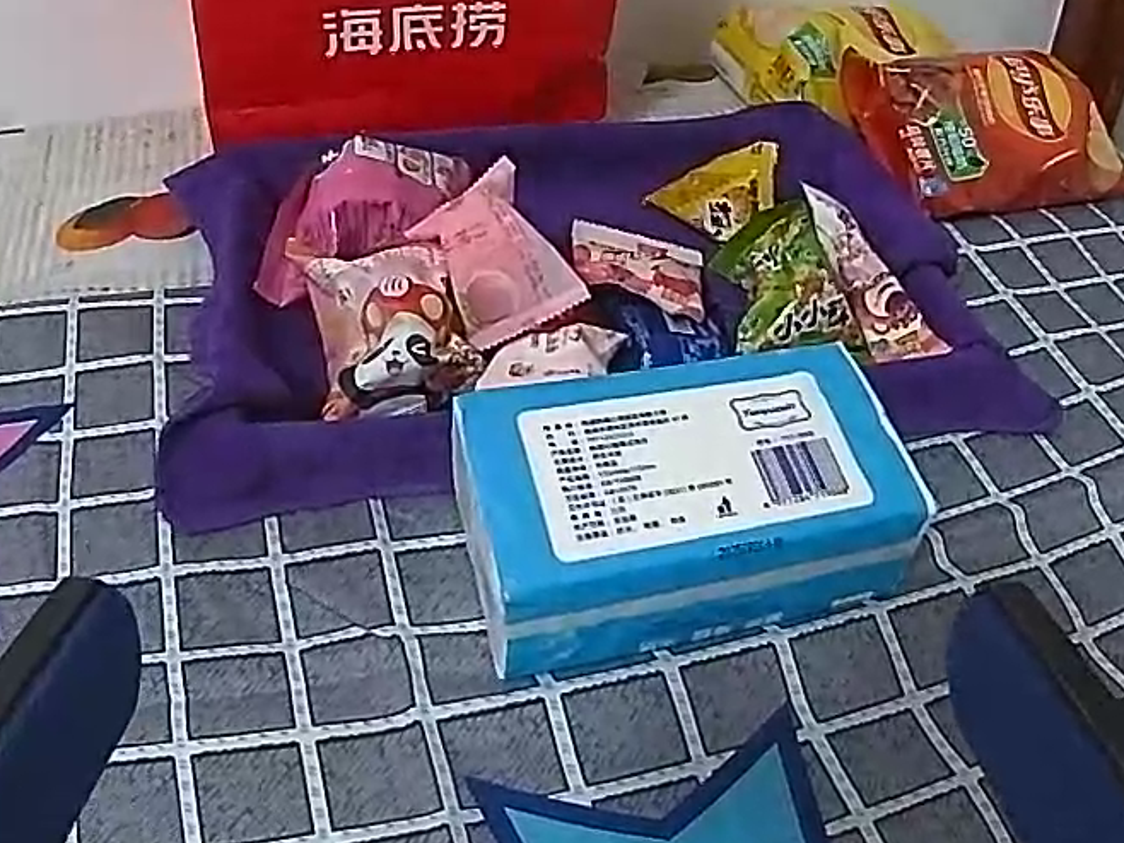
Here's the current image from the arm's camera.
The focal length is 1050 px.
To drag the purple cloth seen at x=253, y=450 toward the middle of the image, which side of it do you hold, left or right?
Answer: right
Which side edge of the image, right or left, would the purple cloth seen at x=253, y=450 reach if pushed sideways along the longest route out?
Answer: right
